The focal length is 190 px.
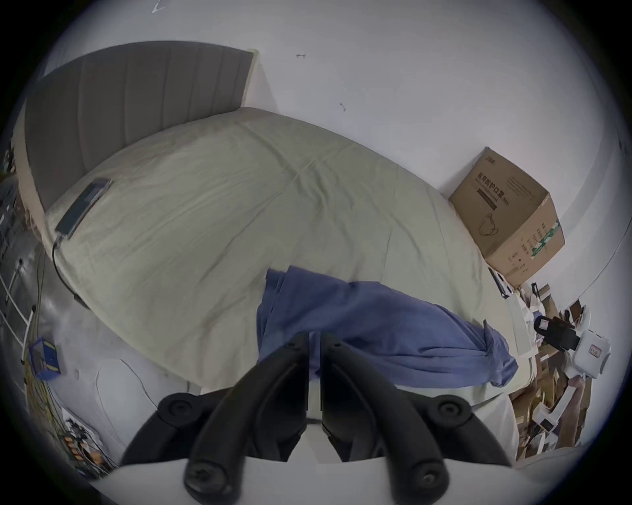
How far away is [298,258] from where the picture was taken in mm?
277

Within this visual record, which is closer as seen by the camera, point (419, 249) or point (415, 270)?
point (415, 270)

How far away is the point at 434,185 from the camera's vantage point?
1059mm

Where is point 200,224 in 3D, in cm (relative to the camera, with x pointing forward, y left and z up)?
(24.9, 17.8, 4.5)

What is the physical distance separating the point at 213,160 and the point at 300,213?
10.38 inches

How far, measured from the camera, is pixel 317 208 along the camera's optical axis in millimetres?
372

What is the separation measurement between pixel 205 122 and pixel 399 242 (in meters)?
0.805

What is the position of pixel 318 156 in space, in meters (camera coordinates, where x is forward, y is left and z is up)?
(0.570, -0.006, 0.324)

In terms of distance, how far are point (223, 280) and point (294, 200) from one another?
8.65 inches

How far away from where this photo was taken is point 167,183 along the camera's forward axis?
0.274 m

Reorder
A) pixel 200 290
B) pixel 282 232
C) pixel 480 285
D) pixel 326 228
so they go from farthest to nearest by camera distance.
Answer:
1. pixel 480 285
2. pixel 326 228
3. pixel 282 232
4. pixel 200 290

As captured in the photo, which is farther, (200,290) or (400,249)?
(400,249)

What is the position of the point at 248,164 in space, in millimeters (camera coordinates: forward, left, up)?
(397, 162, 212)

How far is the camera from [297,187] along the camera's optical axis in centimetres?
40.1

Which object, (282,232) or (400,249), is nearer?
(282,232)

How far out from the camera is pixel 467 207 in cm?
89.0

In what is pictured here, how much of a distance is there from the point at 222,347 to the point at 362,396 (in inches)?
6.53

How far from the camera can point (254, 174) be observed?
379mm

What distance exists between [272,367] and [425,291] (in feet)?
1.207

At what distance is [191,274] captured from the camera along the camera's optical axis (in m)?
0.198

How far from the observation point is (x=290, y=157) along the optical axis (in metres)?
0.493

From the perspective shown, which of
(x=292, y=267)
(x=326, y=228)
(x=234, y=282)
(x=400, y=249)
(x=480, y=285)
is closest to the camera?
(x=234, y=282)

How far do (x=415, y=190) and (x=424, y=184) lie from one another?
0.282 meters
